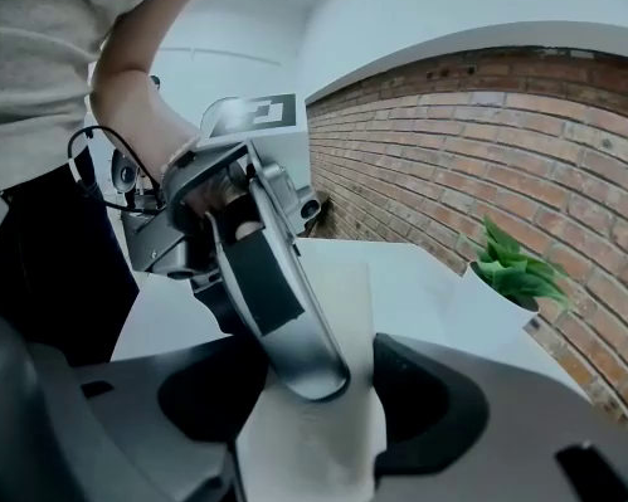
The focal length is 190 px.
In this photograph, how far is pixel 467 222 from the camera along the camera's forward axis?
0.48m

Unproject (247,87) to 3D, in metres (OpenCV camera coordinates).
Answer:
(-0.720, -1.717, 1.568)

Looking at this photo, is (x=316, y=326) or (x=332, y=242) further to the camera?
(x=332, y=242)

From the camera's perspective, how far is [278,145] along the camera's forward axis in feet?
0.37

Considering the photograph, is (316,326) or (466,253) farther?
(466,253)

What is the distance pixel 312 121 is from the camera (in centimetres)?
171.4

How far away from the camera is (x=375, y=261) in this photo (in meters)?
0.38

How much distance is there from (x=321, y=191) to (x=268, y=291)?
134.7 cm

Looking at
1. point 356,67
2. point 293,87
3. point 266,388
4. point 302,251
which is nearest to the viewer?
point 266,388

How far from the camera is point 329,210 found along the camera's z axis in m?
1.34

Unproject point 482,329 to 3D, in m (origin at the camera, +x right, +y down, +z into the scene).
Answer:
(0.194, 0.093, 0.168)

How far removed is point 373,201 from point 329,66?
115.2 centimetres

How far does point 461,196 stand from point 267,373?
0.68 meters

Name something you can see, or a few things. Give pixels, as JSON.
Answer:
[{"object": "case", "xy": [316, 448]}]

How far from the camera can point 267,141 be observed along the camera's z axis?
0.355 ft

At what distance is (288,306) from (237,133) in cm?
11.1

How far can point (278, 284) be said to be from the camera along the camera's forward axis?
0.09m

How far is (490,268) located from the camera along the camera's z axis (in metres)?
0.16
